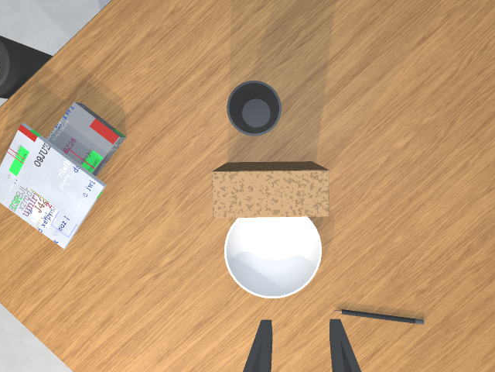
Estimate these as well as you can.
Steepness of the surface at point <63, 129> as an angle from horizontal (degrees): 0
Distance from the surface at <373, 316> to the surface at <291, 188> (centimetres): 31.4
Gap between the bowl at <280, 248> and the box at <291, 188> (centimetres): 0.7
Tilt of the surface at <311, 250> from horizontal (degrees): 44
